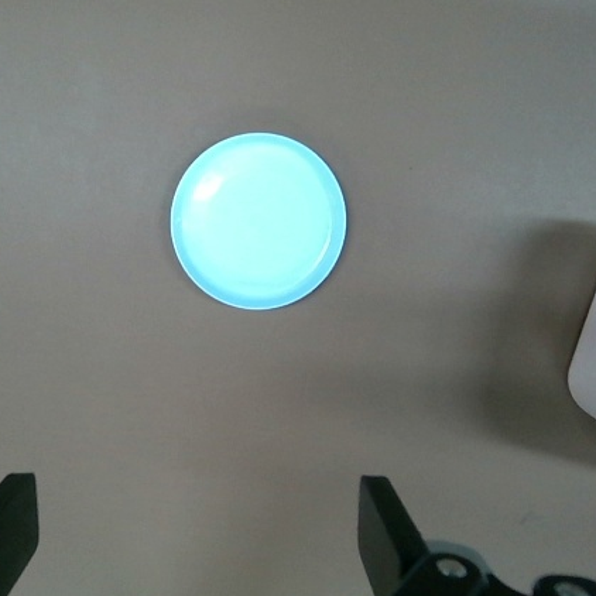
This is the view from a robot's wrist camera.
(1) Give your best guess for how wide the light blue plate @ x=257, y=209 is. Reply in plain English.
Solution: 18.5 cm, roughly.
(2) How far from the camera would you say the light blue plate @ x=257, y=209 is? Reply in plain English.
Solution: Somewhere near 58.9 cm.
